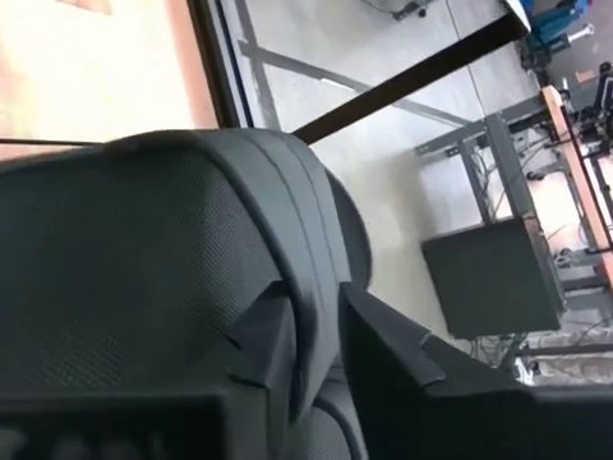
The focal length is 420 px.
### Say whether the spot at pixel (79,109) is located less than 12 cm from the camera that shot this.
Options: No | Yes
No

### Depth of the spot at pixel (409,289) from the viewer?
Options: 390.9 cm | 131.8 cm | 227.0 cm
227.0 cm

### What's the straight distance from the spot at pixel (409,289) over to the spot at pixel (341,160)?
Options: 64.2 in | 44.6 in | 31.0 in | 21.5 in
31.0 in

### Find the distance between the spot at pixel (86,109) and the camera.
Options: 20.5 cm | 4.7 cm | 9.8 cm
20.5 cm

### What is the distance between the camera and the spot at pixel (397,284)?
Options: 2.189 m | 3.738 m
2.189 m

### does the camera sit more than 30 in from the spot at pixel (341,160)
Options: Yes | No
Yes

